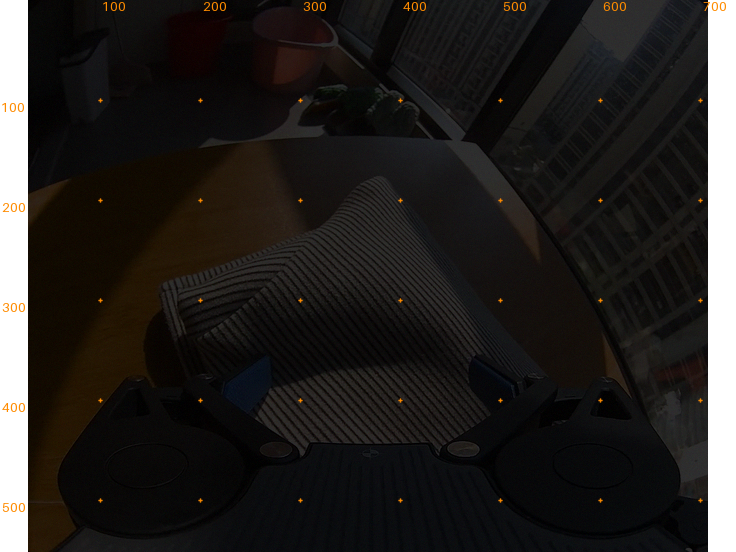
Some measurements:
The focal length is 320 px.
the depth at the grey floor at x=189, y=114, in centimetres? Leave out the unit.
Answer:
99.8
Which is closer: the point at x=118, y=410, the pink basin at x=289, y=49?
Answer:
point at x=118, y=410
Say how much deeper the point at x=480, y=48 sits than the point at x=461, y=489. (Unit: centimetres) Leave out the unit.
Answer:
75.6
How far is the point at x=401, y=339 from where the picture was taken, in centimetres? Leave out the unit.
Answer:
15.9
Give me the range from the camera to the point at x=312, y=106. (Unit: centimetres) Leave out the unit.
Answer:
114.3
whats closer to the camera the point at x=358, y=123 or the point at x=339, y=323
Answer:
point at x=339, y=323
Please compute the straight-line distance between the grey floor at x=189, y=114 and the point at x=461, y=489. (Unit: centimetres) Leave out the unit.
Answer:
139.3
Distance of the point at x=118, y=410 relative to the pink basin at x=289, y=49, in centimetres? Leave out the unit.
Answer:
139.8
